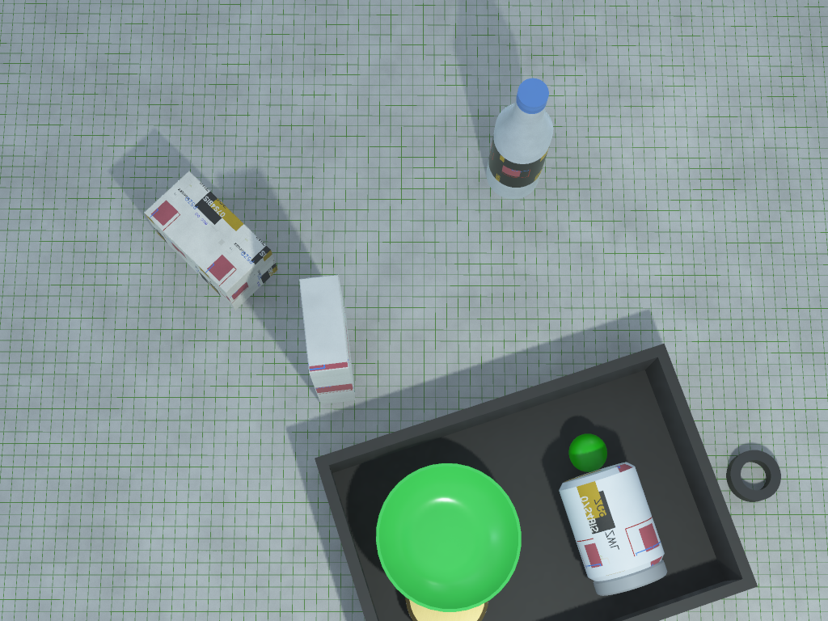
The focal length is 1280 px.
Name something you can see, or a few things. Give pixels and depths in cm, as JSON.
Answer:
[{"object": "ball", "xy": [588, 453], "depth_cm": 131.4}, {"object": "bottle", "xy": [521, 142], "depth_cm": 128.9}]

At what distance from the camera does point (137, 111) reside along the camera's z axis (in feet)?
4.790

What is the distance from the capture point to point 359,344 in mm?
1399

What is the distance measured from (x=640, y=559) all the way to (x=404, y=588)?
23.4 cm

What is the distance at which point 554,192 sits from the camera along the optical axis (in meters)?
1.442

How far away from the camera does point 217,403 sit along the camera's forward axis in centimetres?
138.2

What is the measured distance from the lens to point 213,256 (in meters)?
1.337

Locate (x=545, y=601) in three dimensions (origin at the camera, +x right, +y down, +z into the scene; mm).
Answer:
(137, 304, 1334)

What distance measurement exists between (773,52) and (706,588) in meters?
0.619

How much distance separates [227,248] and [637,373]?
462 mm

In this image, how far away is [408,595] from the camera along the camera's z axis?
125.7 centimetres

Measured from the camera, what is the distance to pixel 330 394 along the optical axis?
1.328m

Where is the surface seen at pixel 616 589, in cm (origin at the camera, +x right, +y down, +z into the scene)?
(19.9, 27.4, 125.3)

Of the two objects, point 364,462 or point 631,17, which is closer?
point 364,462

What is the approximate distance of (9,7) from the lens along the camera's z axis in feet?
4.883

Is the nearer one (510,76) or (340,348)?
(340,348)

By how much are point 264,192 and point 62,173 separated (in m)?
0.229
